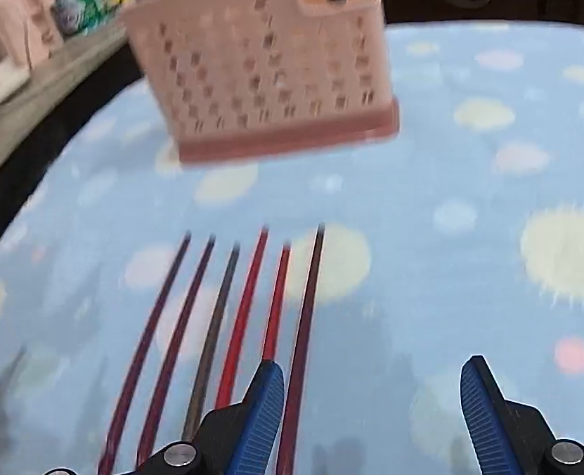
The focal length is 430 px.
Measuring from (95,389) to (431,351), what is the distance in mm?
191

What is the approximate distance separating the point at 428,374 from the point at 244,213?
165 millimetres

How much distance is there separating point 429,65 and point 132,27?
272 millimetres

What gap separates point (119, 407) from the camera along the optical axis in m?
0.21

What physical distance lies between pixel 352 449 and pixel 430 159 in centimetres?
19.5

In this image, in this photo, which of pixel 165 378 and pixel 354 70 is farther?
pixel 354 70

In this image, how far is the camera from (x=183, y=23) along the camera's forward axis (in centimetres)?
27.0

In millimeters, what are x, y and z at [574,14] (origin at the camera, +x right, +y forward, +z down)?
(497, 605, -430)

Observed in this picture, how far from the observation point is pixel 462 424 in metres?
0.16

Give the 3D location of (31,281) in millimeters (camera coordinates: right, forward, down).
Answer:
(-224, 322, 33)

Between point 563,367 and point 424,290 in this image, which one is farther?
point 424,290

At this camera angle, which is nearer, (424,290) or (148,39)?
(424,290)

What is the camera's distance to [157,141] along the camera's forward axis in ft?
1.37

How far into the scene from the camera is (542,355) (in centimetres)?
16.8

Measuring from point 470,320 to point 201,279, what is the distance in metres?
0.16

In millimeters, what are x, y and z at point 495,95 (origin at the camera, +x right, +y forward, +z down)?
(164, 320, -121)

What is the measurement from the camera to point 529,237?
0.21 meters

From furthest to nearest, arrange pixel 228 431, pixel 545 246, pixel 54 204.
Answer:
pixel 54 204 > pixel 545 246 > pixel 228 431

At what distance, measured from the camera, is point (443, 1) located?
0.64 metres

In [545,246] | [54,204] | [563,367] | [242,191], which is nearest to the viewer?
[563,367]

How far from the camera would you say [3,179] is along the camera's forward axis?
56.6 centimetres

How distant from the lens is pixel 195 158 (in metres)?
0.36

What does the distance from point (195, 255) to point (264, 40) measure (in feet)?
0.48
